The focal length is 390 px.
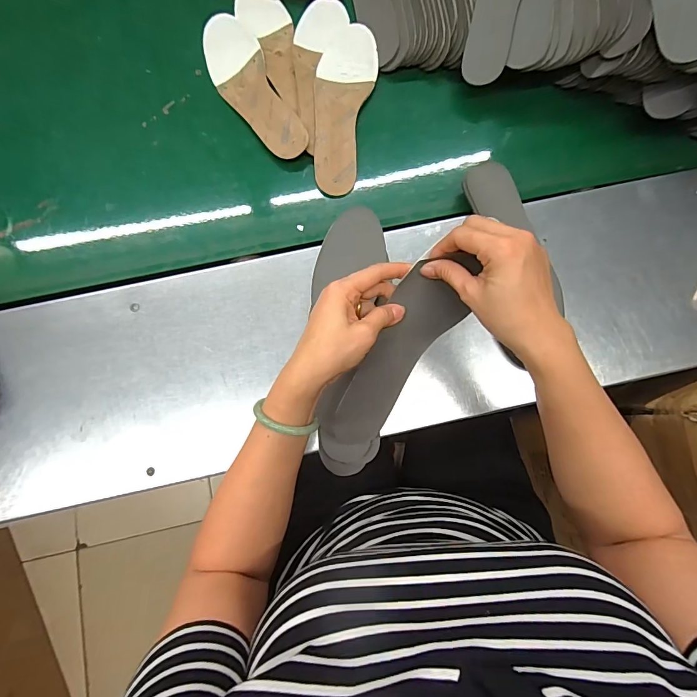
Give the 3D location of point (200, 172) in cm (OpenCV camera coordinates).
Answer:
(-20.2, -24.1, 53.8)

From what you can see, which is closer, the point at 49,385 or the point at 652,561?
the point at 652,561

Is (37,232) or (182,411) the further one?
(37,232)

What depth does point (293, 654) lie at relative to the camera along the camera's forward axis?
0.228 meters

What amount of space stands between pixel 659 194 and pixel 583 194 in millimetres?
100

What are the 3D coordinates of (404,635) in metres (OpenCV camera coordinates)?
(0.033, 0.170, 0.233)

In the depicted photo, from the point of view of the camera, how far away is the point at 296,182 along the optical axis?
0.536m

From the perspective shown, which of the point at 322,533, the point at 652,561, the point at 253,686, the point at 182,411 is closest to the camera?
the point at 253,686

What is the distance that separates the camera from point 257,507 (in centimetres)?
34.4

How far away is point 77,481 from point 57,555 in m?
0.978

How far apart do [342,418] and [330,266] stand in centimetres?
17.6

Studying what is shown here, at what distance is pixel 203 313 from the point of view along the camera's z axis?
0.481 meters

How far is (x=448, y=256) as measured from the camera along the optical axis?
0.343 meters

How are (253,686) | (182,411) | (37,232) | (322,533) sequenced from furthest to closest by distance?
(37,232)
(182,411)
(322,533)
(253,686)

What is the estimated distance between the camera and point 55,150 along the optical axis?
555mm

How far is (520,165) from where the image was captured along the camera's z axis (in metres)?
0.554

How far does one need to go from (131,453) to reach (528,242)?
1.501 ft

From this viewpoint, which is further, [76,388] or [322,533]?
[76,388]

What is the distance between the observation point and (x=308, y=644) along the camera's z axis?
0.767 feet

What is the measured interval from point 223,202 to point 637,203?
0.537m

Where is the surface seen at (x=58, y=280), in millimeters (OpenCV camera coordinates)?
(-378, -88, 513)

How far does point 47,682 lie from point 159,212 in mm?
1242

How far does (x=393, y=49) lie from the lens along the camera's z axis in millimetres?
550
